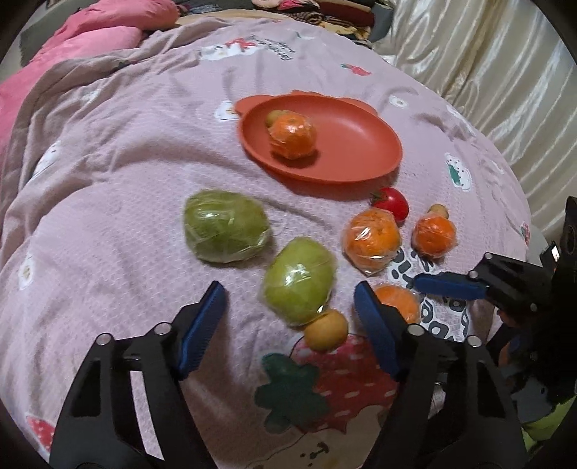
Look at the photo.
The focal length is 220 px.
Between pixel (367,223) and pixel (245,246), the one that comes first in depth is pixel (245,246).
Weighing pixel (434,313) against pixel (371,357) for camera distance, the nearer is pixel (371,357).
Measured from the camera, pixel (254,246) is 12 cm away.
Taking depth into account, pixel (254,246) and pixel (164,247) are 6 cm apart.
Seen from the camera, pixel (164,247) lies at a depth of 13 cm.
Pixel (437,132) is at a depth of 27 cm.
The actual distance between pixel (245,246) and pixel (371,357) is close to 11 cm.
